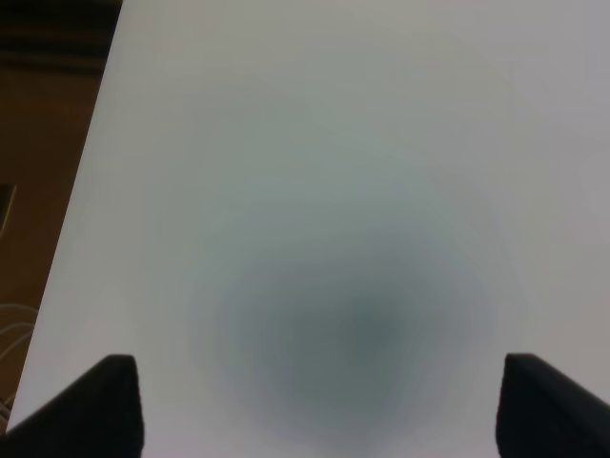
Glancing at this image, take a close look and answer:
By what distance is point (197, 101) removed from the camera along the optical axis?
509 mm

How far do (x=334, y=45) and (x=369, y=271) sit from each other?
0.671 ft

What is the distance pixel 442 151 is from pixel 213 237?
0.656ft

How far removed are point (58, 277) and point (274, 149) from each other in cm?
20.5

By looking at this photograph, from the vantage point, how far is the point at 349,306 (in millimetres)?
447

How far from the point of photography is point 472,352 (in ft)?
1.41

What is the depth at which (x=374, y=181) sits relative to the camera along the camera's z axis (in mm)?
474

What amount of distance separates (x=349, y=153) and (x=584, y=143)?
0.19m

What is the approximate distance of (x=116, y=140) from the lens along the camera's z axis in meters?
0.51

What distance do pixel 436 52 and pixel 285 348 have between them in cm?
28.0

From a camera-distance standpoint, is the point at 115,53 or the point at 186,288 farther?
the point at 115,53

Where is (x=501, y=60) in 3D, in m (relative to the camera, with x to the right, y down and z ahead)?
(0.167, -0.140, 0.494)

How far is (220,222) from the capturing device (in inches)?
18.71

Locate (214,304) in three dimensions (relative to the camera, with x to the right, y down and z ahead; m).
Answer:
(-0.070, 0.062, 0.456)

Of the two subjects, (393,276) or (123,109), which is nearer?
(393,276)

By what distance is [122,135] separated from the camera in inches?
19.94

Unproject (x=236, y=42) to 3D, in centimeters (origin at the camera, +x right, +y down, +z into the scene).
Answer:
(-6.0, -16.4, 52.1)

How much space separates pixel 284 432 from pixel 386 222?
177mm

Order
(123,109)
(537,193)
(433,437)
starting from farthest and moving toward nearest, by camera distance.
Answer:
(123,109), (537,193), (433,437)

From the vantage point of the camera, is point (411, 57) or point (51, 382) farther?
point (411, 57)

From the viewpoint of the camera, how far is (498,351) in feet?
1.41

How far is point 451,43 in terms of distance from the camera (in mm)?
503

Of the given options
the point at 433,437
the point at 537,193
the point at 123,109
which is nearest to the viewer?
the point at 433,437
